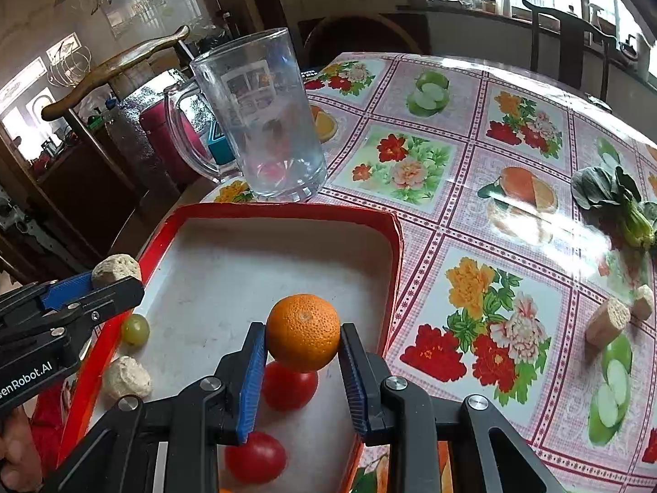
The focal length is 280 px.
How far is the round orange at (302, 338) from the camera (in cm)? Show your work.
Physical span ≈ 3.3 cm
Opposite edges: (301, 372), (304, 293)
Apparent span = √((304 − 301)² + (372 − 293)²) = 79 px
Depth = focal length × physical span ÷ apparent span = 280 × 3.3 ÷ 79 = 11.7 cm
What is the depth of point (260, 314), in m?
0.193
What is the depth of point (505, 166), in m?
0.207
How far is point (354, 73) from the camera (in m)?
0.314
